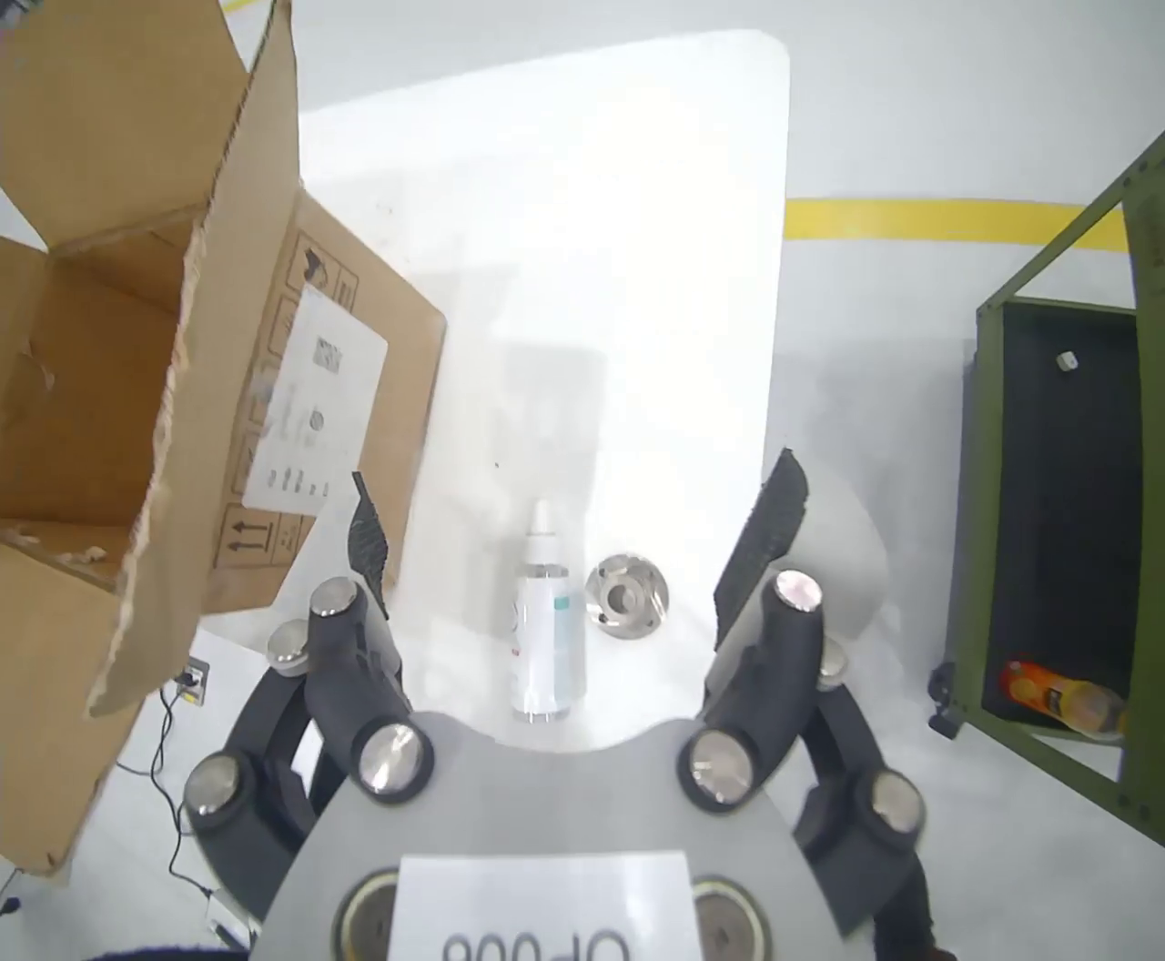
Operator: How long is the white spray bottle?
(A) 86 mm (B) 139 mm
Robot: B
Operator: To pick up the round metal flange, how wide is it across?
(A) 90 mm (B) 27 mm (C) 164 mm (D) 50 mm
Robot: D
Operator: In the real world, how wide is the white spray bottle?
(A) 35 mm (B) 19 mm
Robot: A
